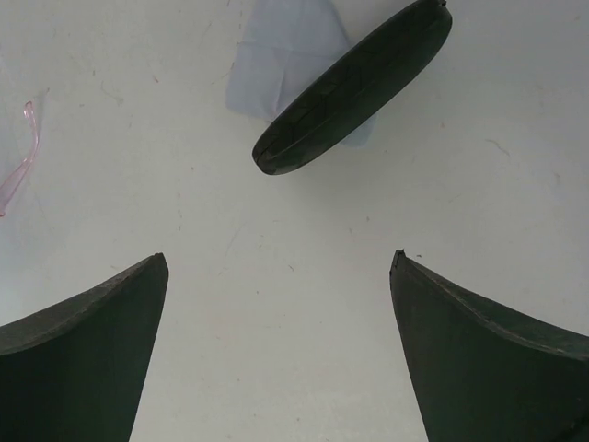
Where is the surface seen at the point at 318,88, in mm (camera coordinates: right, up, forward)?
(15, 85, 256)

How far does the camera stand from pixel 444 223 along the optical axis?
287 mm

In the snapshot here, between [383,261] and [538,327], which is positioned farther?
[383,261]

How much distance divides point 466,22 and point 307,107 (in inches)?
5.16

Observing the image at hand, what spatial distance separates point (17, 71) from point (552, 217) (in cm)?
57.7

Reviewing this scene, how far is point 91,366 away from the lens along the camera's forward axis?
89 mm

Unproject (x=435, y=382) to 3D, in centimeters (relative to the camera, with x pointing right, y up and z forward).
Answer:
(3.8, -4.4, 10.8)

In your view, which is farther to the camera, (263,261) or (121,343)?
(263,261)

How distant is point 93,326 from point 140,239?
1.066 feet

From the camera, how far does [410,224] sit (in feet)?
0.970

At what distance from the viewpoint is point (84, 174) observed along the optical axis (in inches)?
16.77

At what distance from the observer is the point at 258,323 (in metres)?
0.345

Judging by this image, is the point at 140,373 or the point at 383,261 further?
the point at 383,261

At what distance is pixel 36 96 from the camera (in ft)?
1.499

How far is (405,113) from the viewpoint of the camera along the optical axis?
0.297 m

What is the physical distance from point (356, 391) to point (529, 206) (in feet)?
0.606

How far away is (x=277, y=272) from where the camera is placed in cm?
33.7

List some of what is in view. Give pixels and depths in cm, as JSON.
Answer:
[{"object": "closed black oblong case", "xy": [352, 87], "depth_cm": 24.9}, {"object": "blue-grey cloth", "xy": [285, 51], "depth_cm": 33.2}]
